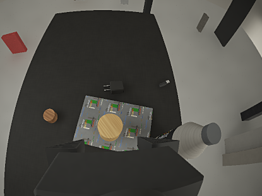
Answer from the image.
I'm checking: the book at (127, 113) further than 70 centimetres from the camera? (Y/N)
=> N
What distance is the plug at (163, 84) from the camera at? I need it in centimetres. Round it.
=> roughly 40 centimetres
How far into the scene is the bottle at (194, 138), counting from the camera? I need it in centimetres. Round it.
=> roughly 18 centimetres
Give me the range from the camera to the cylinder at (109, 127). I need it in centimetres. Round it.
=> roughly 26 centimetres
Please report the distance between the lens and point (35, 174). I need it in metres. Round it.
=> roughly 0.24 metres
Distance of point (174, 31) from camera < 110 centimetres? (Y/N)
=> N
